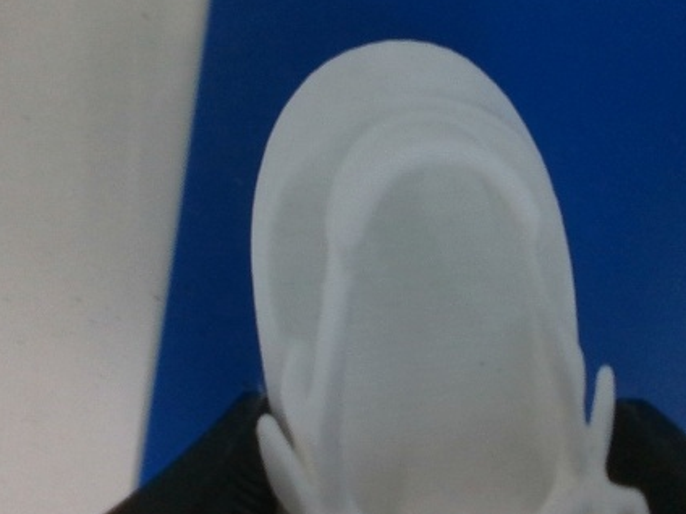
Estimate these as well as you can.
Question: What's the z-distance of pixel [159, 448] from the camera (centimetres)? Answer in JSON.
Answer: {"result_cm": 15.2}

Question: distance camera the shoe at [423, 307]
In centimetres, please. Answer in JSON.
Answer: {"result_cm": 13.0}

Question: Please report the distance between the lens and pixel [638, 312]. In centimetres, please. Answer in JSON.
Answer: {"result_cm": 13.0}

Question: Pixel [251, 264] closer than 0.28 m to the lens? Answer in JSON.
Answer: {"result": true}

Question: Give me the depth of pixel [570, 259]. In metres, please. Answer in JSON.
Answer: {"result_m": 0.129}

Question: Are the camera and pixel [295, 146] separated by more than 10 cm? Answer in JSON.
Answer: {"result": true}

